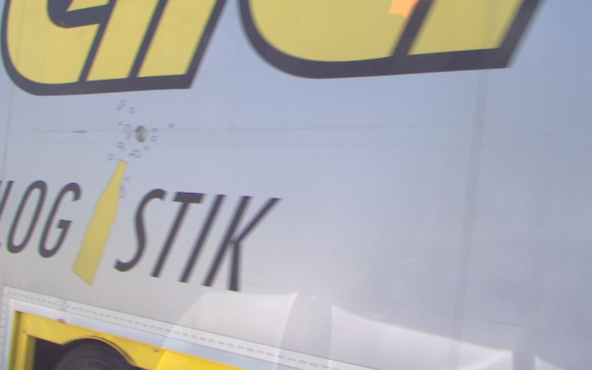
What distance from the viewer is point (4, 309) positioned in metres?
3.07

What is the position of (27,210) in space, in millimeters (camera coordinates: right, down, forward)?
(-1507, 142, 3111)

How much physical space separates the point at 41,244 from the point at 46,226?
134 millimetres

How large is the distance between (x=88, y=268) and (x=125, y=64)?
3.22 feet

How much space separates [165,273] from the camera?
256cm

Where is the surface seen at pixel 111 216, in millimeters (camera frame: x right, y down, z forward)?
(-905, 153, 2736)

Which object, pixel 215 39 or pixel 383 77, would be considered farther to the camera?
pixel 215 39

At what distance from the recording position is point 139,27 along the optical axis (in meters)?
2.84

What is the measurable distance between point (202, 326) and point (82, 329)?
2.50 ft

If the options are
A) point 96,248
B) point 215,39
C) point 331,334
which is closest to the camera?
point 331,334

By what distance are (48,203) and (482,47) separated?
2265 mm

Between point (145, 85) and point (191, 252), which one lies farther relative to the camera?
point (145, 85)

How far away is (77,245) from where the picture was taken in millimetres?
2868

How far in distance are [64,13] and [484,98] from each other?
91.4 inches

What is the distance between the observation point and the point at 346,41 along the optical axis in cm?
228

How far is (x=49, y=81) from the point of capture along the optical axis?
10.3 feet

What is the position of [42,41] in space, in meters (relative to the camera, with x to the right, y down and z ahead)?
(-1.42, -0.76, 3.21)

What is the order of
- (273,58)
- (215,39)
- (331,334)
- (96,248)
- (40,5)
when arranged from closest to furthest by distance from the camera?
(331,334), (273,58), (215,39), (96,248), (40,5)

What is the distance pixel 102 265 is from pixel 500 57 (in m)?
1.94

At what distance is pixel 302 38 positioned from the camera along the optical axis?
7.60 ft

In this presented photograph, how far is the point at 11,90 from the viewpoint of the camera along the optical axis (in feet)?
10.8

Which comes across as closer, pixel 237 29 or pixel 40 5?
pixel 237 29

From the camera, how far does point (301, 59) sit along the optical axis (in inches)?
90.2
